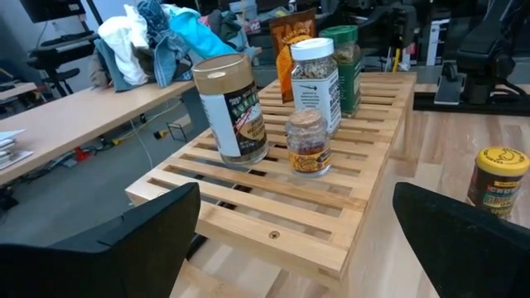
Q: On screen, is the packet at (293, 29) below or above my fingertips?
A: In the photo, the packet at (293, 29) is above the fingertips.
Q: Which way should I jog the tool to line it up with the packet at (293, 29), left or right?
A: Right for the packet at (293, 29).
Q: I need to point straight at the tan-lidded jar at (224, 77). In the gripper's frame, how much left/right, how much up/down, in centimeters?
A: Move the gripper 5.1 centimeters left and 3.5 centimeters up.
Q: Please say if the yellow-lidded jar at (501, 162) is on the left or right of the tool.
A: Right, no doubt.
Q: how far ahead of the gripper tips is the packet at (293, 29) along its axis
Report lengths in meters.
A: Looks like 0.334 meters.
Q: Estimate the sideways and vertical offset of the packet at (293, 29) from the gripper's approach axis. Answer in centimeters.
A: The sideways and vertical offset from the gripper's axis to the packet at (293, 29) is 2.7 centimeters right and 9.1 centimeters up.
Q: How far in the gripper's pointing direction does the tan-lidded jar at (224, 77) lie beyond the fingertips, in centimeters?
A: About 15.9 centimeters, forward only.
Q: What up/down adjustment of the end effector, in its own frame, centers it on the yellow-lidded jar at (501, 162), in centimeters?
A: Move 6.6 centimeters down.
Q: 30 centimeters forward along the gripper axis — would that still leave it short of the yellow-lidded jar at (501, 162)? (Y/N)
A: N
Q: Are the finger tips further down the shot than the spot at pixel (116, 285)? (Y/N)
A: N.
